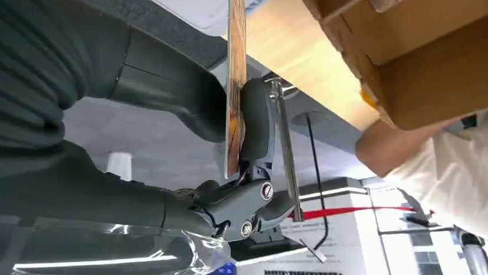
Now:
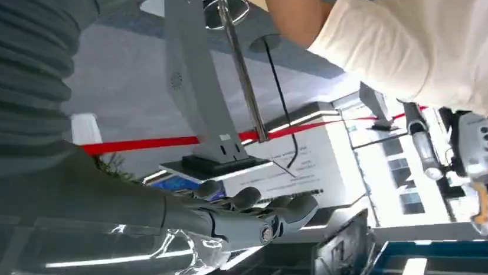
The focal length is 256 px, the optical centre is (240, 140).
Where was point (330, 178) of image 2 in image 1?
[351, 261]
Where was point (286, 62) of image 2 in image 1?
[324, 138]
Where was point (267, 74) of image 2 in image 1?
[302, 145]
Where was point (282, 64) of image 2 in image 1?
[320, 139]
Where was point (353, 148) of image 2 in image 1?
[380, 233]
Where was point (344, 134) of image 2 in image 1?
[371, 216]
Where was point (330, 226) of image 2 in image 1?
out of view
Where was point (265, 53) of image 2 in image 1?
[306, 127]
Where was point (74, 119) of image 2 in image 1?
[112, 156]
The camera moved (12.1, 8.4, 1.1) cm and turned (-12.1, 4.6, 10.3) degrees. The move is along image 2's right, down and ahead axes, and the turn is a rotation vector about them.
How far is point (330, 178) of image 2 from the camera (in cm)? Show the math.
Same point in image 1: (351, 261)
Lens distortion: small
Corrected for the turn = (351, 261) rotated by (12.1, -4.6, -10.3) degrees = (335, 180)
Shift in x = 335 - 330 = 5 px, too small to triangulate
Depth by eye: about 513.0 cm
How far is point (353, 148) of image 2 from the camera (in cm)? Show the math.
Same point in image 1: (380, 233)
Lens distortion: small
Corrected for the turn = (380, 233) rotated by (12.1, -4.6, -10.3) degrees = (358, 151)
Shift in x = 358 - 353 = 5 px, too small to triangulate
Depth by eye: about 559.1 cm
